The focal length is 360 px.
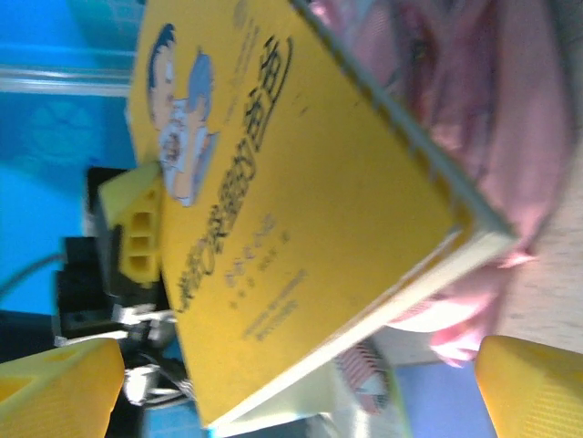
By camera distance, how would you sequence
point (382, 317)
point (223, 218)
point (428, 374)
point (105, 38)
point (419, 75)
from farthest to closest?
point (105, 38)
point (428, 374)
point (419, 75)
point (223, 218)
point (382, 317)

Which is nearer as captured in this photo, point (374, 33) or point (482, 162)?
point (482, 162)

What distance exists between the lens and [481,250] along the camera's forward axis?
68 millimetres

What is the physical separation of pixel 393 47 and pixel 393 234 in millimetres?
201

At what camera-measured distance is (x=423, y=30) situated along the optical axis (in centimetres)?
22.9

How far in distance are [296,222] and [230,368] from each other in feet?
0.223

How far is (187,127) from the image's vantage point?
15.7cm

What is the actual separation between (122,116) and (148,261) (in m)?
0.692

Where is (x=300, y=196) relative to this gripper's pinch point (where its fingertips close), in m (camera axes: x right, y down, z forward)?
(0.001, -0.042, 0.005)

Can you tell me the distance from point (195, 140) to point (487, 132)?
159 mm

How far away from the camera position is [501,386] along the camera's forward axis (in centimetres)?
8.3

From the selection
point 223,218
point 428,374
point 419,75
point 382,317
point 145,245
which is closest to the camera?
point 382,317

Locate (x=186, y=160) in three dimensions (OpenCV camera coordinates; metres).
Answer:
(-0.047, -0.028, 0.159)

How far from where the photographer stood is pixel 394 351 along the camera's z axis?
411mm

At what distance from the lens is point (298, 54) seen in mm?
96

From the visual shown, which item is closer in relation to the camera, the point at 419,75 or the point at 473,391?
the point at 419,75

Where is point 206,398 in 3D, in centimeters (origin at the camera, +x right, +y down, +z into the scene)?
(-3.7, 7.4, 15.0)

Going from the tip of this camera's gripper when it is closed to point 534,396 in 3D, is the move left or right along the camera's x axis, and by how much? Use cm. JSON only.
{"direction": "right", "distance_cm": 4.8}

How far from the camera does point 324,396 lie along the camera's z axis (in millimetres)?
629

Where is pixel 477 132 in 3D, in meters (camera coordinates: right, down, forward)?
(0.104, -0.051, 0.200)

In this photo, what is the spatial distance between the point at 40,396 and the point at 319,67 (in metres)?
0.093

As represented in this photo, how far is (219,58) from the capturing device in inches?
5.19

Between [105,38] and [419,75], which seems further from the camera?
[105,38]

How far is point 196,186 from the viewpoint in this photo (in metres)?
0.151

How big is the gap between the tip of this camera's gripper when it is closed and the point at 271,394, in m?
0.040

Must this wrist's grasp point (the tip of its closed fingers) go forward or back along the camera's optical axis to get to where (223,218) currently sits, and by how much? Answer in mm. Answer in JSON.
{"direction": "forward", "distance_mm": 39}
